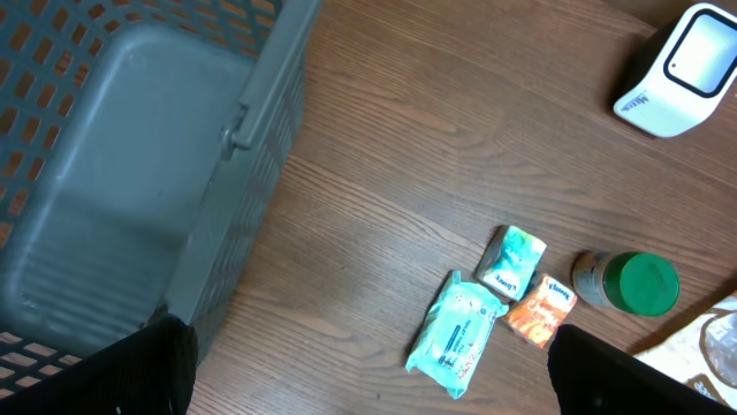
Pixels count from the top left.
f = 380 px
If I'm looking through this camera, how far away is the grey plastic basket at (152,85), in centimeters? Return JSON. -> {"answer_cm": 42.4}
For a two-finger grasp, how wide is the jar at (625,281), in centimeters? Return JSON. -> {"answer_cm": 6.0}
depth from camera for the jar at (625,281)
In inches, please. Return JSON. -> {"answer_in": 15.0}
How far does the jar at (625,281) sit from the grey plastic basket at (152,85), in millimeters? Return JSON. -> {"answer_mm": 558}
